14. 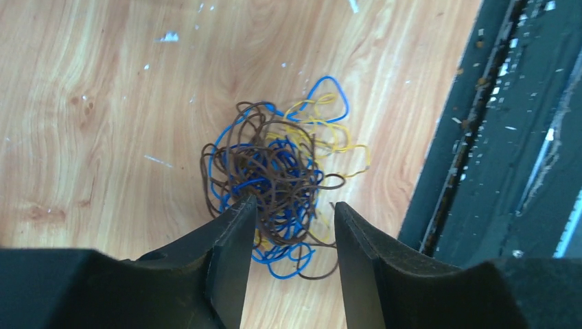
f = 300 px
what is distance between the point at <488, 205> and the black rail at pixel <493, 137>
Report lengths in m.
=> 0.062 m
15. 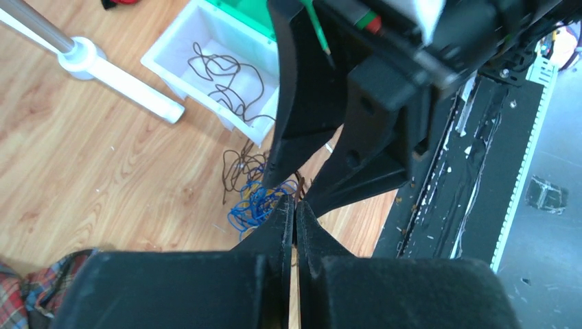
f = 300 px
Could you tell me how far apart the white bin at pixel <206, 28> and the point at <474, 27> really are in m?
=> 0.408 m
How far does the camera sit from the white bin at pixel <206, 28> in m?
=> 0.437 m
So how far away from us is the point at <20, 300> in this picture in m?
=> 0.343 m
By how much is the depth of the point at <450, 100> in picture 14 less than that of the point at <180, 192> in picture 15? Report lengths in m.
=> 0.157 m
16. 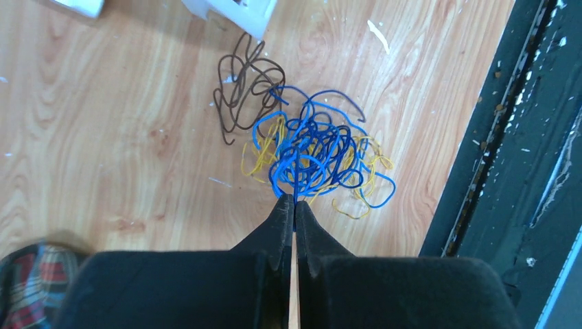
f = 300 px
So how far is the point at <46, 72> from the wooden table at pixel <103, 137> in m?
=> 0.069 m
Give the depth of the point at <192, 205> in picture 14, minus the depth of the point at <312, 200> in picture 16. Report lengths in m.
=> -0.043 m
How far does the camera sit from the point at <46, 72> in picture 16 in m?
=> 0.249 m
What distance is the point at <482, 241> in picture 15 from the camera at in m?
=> 0.416 m
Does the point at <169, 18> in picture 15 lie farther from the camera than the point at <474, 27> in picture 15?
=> Yes
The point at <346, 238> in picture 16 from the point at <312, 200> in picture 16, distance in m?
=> 0.054 m
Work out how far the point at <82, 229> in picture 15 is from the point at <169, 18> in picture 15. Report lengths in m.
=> 0.351 m
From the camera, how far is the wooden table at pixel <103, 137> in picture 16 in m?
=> 0.261 m
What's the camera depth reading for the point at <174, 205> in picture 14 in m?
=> 0.237 m
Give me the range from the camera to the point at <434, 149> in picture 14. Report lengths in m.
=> 0.271 m
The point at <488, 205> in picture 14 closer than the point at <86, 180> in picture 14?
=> No
